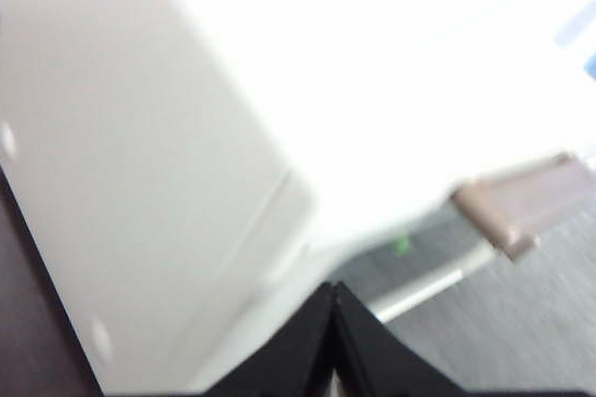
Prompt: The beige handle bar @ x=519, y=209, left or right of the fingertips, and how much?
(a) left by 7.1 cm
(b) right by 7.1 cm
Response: (b) right by 7.1 cm

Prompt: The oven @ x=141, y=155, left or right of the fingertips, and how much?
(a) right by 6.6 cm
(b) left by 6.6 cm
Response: (b) left by 6.6 cm

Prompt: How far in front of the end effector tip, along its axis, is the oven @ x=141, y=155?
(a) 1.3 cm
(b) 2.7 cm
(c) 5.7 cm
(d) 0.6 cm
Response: (c) 5.7 cm

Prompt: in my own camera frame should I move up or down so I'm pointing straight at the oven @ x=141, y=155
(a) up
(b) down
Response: (a) up

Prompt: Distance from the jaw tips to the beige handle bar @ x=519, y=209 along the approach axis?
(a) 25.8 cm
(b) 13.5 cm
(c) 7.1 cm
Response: (c) 7.1 cm

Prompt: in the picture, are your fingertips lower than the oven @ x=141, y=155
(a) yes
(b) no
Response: (a) yes

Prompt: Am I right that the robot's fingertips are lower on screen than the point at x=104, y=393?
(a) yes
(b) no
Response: (b) no

